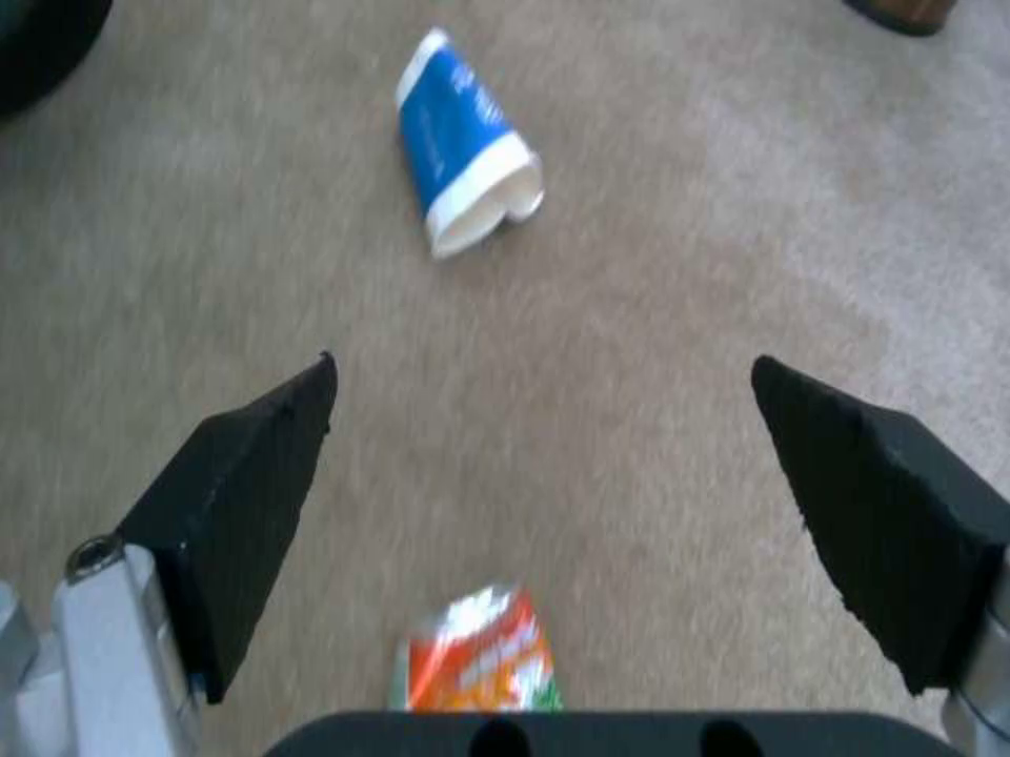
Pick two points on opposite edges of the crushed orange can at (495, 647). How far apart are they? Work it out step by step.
True span ~ 8.0 cm
Opposite edges: (398, 651), (551, 646)
Span in pixels = sqrt((551 - 398)**2 + (651 - 646)**2) = 153 px
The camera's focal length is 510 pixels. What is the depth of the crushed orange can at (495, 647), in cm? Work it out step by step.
Depth = focal length * true span / span in pixels = 510 * 8.0 / 153 = 26.7 cm
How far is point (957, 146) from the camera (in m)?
0.61
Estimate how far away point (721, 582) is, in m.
0.34
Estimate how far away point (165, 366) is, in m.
0.33
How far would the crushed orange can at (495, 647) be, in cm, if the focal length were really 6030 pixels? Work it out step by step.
Depth = focal length * true span / span in pixels = 6030 * 8.0 / 153 = 315.3 cm
